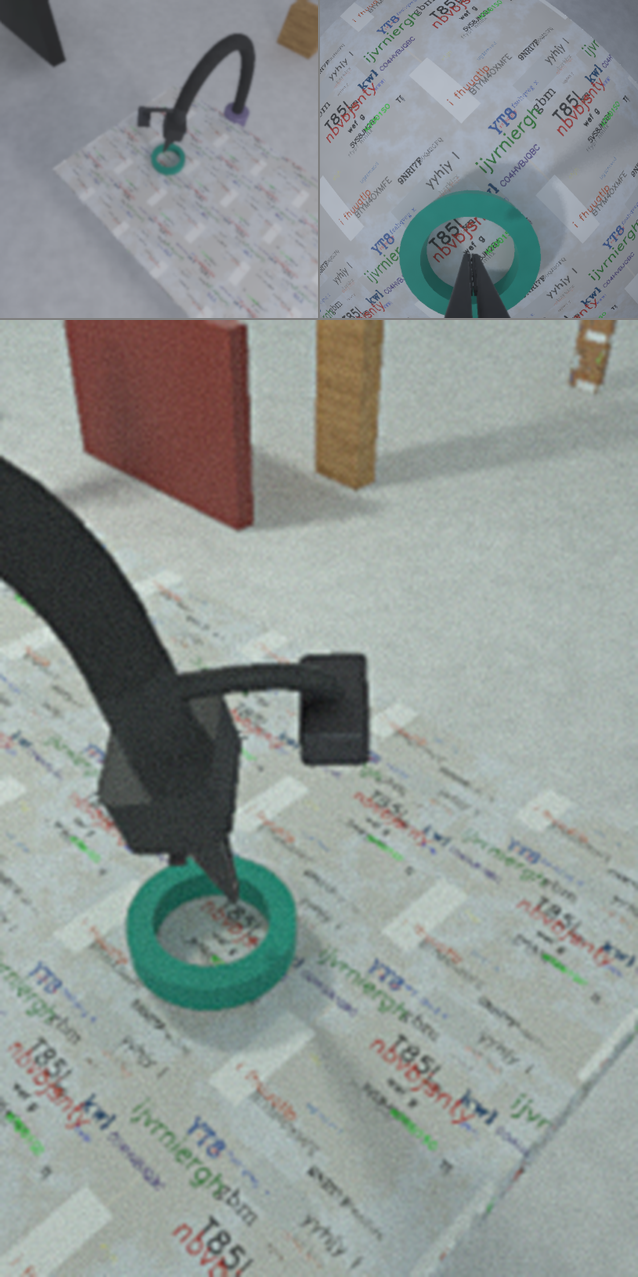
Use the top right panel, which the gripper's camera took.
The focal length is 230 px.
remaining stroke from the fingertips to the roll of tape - 1 inch
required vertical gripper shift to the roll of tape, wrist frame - up: 1 inch
